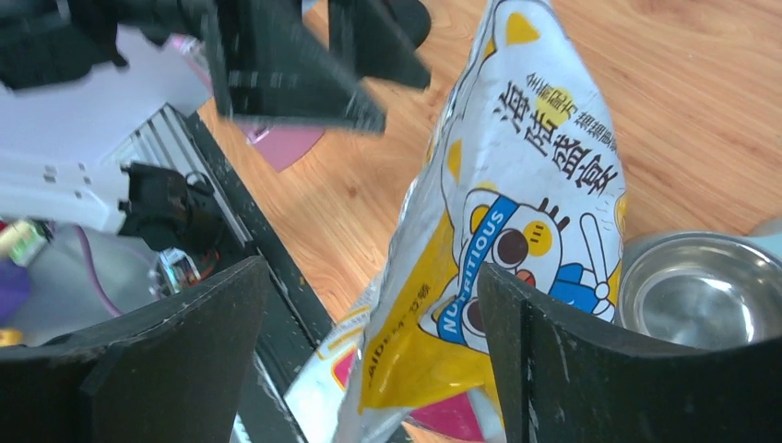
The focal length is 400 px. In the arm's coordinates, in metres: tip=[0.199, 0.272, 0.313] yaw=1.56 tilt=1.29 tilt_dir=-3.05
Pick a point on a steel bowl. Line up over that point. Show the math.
Steel bowl: pixel (702, 279)
Spot straight below the gripper: (411, 295)
Error right in the picture ~ 0.206 m
Error up in the picture ~ 0.044 m
Picture right, in the arm's axes = (cos(yaw), sin(yaw)) = (cos(1.56), sin(1.56)) = (0.011, 1.000)
Picture up, in the arm's axes = (-sin(yaw), cos(yaw)) = (-1.000, 0.011)
Move = error right * picture right + error up * picture up = 0.206 * (0.011, 1.000) + 0.044 * (-1.000, 0.011) = (-0.042, 0.206) m
Goal = tip + move = (0.199, 0.272) + (-0.042, 0.206) = (0.157, 0.478) m
Length of the move = sqrt((-0.042)**2 + 0.206**2) = 0.210 m
Lined up before the move (within 0.02 m)? 0.210 >= 0.02, so no
